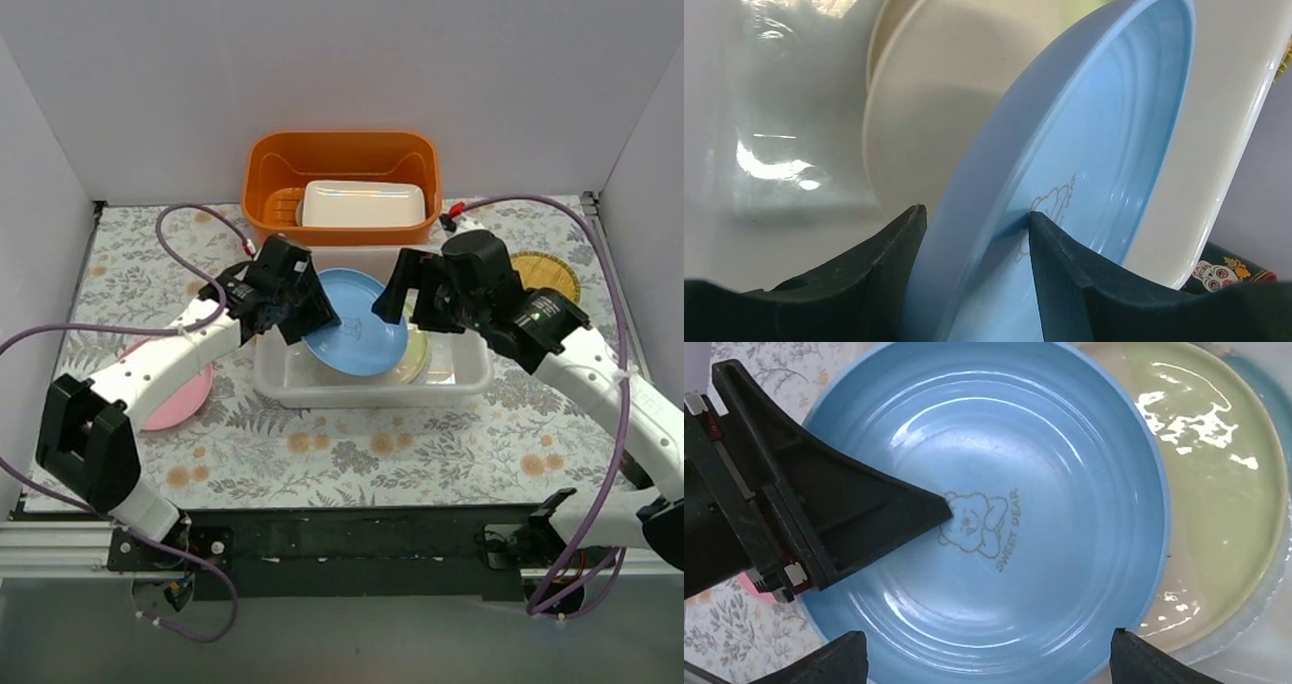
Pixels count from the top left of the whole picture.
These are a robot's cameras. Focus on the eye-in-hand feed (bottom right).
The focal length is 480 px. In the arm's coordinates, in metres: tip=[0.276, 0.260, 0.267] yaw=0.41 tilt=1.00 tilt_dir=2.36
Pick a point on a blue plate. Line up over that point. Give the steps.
Blue plate: pixel (992, 516)
Going straight down, the gripper lands at: (1099, 622)
Error right in the image ≈ -0.053 m
Error up in the image ≈ 0.058 m
Image right, in the arm's axes = (cos(yaw), sin(yaw)) = (cos(0.41), sin(0.41)) = (0.917, 0.399)
Image up, in the arm's axes = (-sin(yaw), cos(yaw)) = (-0.399, 0.917)
Move = error right × image right + error up × image up = -0.053 × (0.917, 0.399) + 0.058 × (-0.399, 0.917) = (-0.072, 0.032) m
New position = tip + move = (0.276, 0.260) + (-0.072, 0.032) = (0.204, 0.292) m
Length of the move = √((-0.072)² + 0.032²) = 0.079 m
Lined up before the move (within 0.02 m)? 0.079 ≥ 0.02, so no
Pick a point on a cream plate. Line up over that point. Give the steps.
Cream plate: pixel (1222, 493)
Going straight down, the gripper lands at: (1099, 622)
Error right in the image ≈ 0.054 m
Error up in the image ≈ 0.075 m
Image right, in the arm's axes = (cos(yaw), sin(yaw)) = (cos(0.41), sin(0.41)) = (0.917, 0.399)
Image up, in the arm's axes = (-sin(yaw), cos(yaw)) = (-0.399, 0.917)
Move = error right × image right + error up × image up = 0.054 × (0.917, 0.399) + 0.075 × (-0.399, 0.917) = (0.020, 0.090) m
New position = tip + move = (0.276, 0.260) + (0.020, 0.090) = (0.296, 0.350) m
Length of the move = √(0.020² + 0.090²) = 0.092 m
Lined up before the move (within 0.02 m)? 0.092 ≥ 0.02, so no
